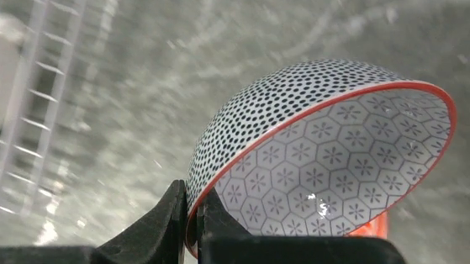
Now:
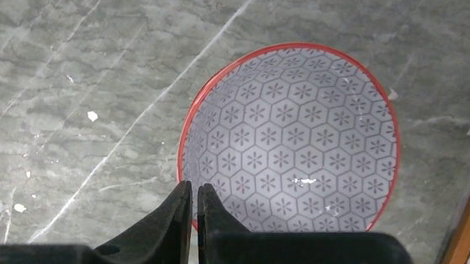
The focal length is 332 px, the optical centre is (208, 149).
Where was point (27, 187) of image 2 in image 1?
hidden
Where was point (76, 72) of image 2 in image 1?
[162, 159]
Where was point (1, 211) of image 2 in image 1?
hidden
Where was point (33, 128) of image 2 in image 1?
[130, 198]
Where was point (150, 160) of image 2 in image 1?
hidden
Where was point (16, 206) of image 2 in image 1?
hidden
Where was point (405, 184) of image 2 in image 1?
[426, 245]
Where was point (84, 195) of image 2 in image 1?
hidden
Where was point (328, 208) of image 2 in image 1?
hidden
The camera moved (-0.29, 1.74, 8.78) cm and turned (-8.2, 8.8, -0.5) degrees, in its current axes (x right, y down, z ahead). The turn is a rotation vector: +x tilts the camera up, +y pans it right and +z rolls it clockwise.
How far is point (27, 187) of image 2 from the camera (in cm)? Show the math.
In image 1: hidden, so can't triangulate
Estimated depth ≈ 25.3 cm
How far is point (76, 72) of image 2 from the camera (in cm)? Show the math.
In image 1: (162, 159)
Lens distortion: small
Corrected for the turn = (162, 159) rotated by (8.2, -8.8, 0.5) degrees = (108, 110)
Shift in y = 110 − 72 = 38 px
Pixels from centre = 110 − 149 = -39 px
Depth = (focal length × move down − pixels from centre × move ahead) / shift = (332 × 1.74 − (-39) × 8.78) / 38 = (577.68 − (-342.42)) / 38 = 920.1 / 38 = 24.2 cm
